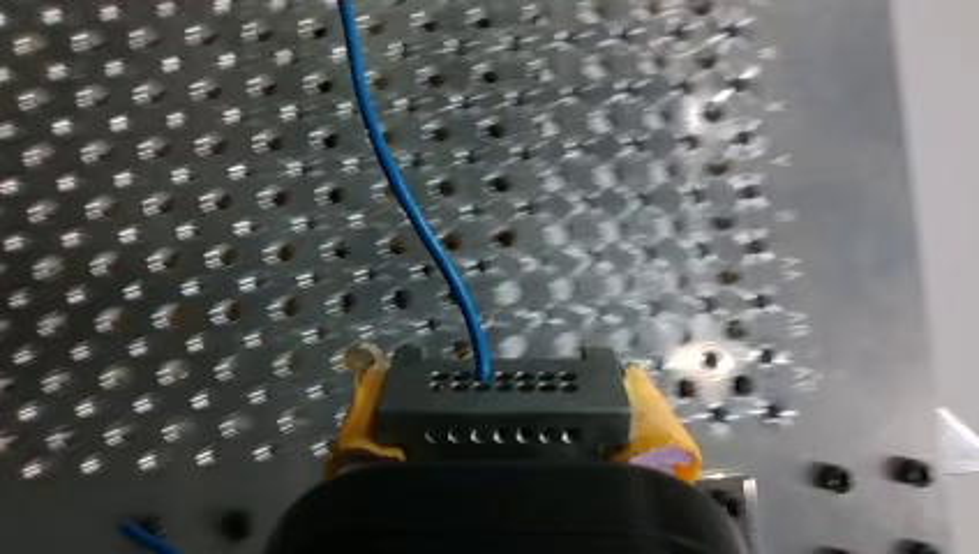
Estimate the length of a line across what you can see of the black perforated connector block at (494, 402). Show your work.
Actual span ≈ 3.9 cm
Edges: (379, 402), (626, 402)
Span in the image = 626 − 379 = 247 px
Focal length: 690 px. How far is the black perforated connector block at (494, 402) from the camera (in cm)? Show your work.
Distance from the camera = focal length × actual span / span in the image = 690 × 3.9 / 247 = 10.9 cm
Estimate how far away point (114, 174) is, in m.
0.245
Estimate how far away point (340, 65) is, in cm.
24.9
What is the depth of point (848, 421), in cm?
25.1
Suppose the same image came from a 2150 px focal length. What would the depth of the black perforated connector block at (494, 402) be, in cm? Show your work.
Distance from the camera = focal length × actual span / span in the image = 2150 × 3.9 / 247 = 33.9 cm
